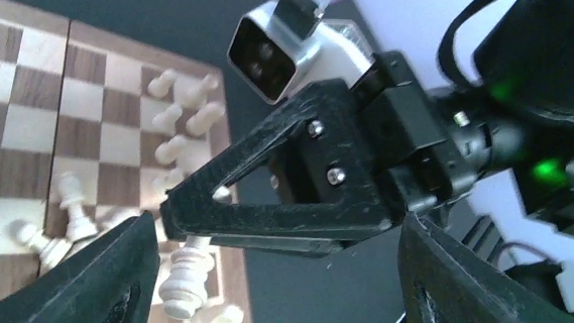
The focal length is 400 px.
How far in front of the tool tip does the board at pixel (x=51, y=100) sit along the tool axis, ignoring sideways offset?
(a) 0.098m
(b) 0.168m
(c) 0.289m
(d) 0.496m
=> (b)
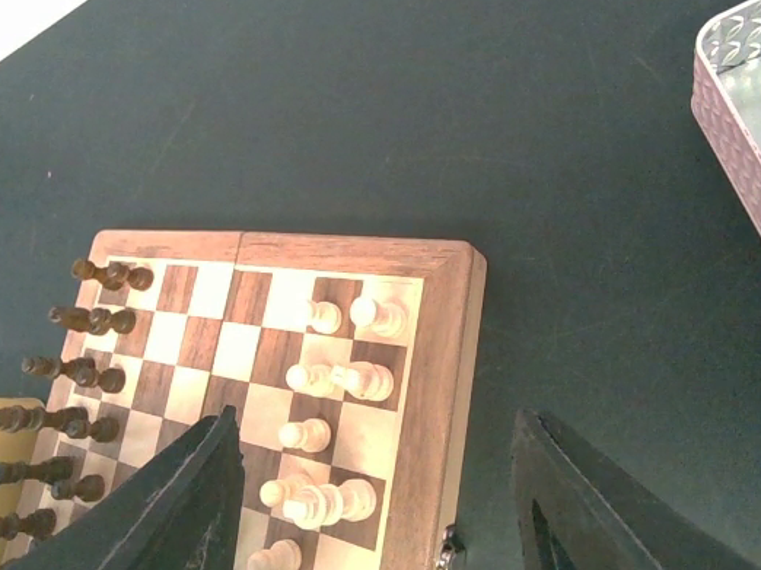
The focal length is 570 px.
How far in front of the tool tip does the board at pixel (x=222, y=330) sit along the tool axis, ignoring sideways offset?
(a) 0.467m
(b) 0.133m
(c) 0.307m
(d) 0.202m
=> (d)
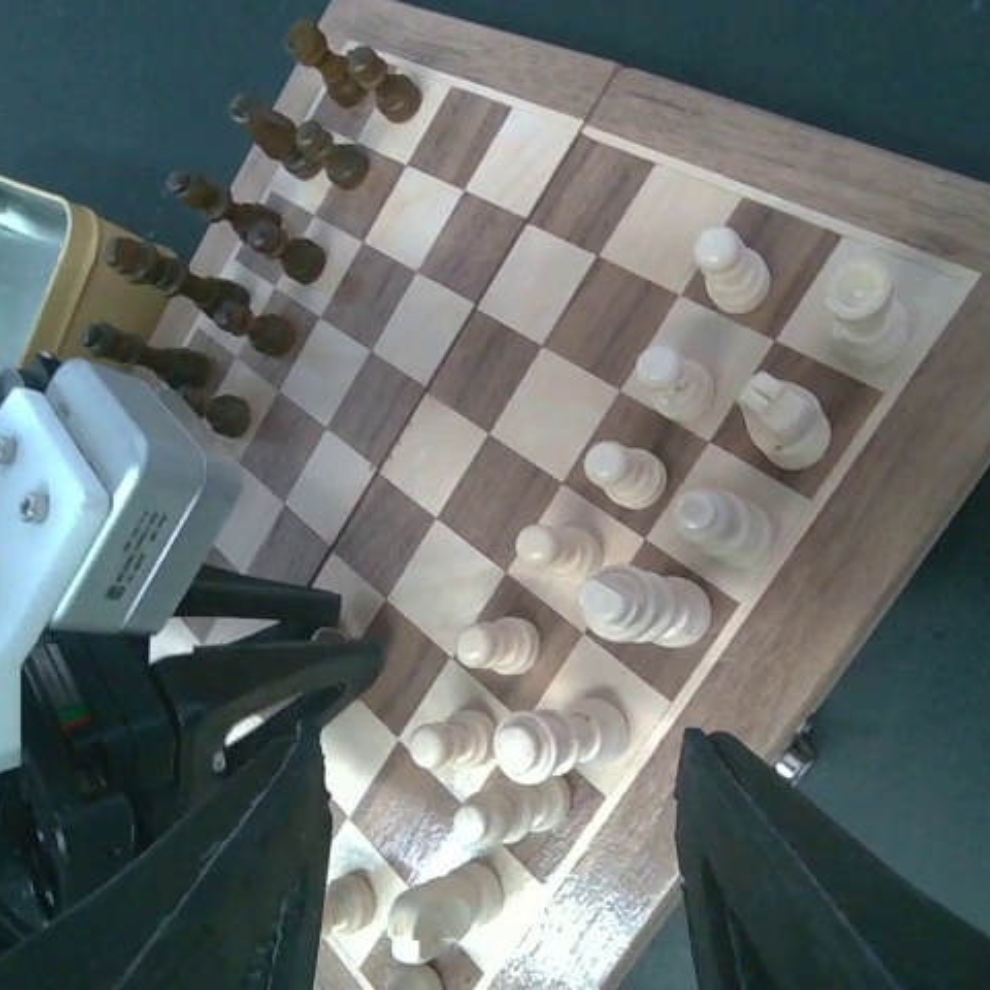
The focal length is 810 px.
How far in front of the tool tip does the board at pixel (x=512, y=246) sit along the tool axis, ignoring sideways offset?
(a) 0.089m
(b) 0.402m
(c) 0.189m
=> (c)
